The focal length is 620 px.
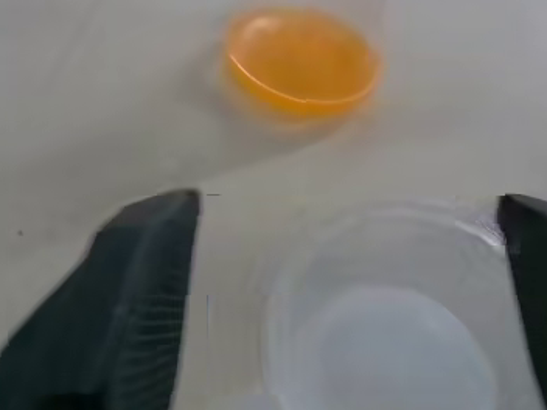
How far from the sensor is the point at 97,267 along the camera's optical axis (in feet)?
0.247

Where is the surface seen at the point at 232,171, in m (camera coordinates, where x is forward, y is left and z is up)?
(0.318, 0.021, 0.018)

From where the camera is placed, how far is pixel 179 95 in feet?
1.135

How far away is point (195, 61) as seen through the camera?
36.5cm

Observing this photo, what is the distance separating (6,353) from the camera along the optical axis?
6.7 cm

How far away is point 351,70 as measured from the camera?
0.374 m

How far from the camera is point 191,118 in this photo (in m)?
0.337

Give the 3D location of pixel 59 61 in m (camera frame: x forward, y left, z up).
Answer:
(0.347, 0.120, 0.082)

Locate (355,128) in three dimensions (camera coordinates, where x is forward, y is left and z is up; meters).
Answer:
(0.352, -0.048, 0.045)

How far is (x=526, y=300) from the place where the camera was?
91 millimetres

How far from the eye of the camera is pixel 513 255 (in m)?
0.097

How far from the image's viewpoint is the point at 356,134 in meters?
0.348
